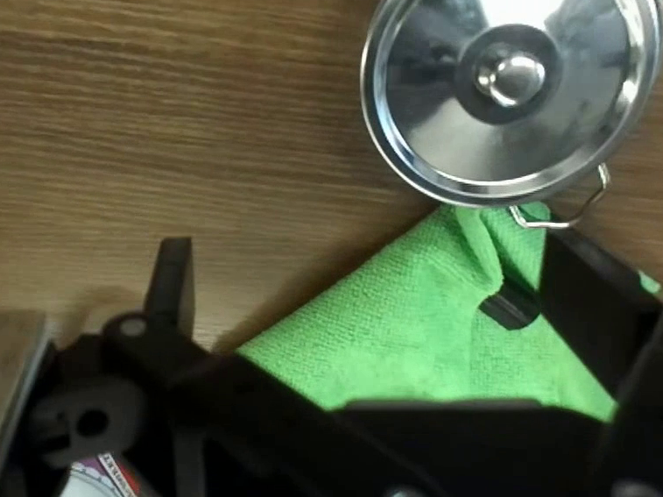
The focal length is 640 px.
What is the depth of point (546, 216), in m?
0.271
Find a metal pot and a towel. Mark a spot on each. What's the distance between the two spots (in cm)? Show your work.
Metal pot: at (516, 38), depth ≈ 22.5 cm
Towel: at (391, 338), depth ≈ 28.2 cm
Offset in the image plane ≈ 12.3 cm
Depth offset = 28.2 - 22.5 = 5.7 cm
Distance = √(offset in the image plane² + depth offset²) = √(12.3² + 5.7²) = 13.6 cm
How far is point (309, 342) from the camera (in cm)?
28.4
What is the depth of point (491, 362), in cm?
30.2
